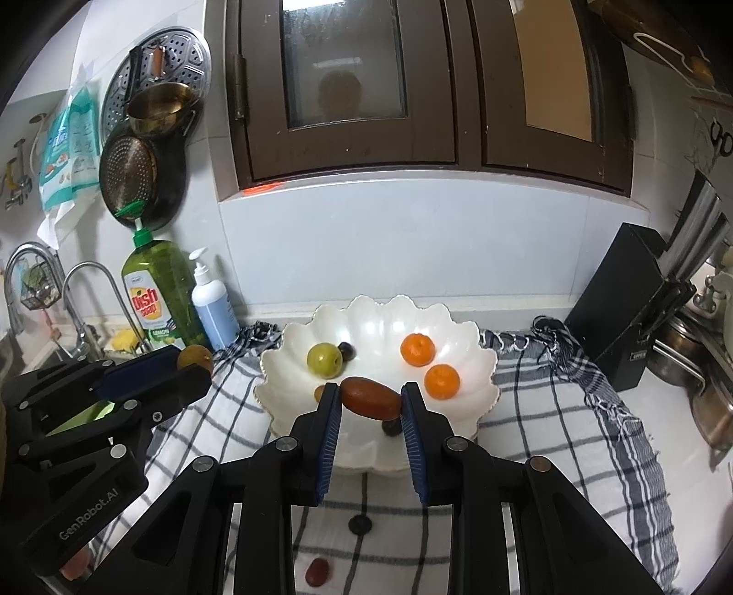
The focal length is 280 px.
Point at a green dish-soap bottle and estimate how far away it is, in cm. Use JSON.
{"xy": [159, 282], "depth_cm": 33.0}
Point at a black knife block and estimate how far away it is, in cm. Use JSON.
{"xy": [607, 319], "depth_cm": 30.4}
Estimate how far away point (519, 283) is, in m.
0.43
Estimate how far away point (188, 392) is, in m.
0.11
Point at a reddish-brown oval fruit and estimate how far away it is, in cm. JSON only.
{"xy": [365, 397], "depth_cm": 11.7}
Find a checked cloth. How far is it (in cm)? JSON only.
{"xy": [558, 410], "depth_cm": 30.2}
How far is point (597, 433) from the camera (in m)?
0.26
